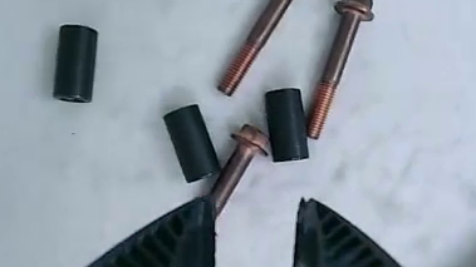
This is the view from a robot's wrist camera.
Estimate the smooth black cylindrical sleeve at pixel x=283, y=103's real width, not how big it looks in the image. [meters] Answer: 0.02 m
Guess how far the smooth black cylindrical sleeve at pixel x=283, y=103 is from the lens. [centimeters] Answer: 26 cm
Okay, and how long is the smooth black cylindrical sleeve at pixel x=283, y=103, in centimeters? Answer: 3 cm
